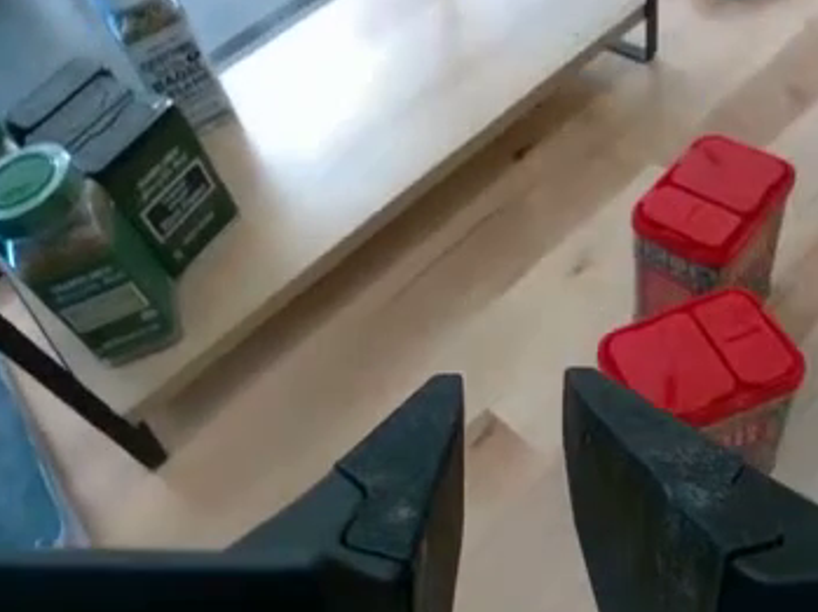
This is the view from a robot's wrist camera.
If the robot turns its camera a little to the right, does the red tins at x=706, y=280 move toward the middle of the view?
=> yes
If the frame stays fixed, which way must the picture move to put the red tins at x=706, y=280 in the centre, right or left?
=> left
